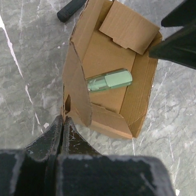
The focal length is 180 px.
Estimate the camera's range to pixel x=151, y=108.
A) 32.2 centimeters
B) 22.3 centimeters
A
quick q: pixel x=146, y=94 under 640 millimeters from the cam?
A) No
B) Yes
B
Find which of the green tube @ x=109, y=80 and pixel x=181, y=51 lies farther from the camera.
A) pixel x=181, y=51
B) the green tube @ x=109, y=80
B
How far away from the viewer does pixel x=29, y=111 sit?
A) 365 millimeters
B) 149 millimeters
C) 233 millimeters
C
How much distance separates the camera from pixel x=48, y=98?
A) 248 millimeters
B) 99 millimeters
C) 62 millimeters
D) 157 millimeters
A
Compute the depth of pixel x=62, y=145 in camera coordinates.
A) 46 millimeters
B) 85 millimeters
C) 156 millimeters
B
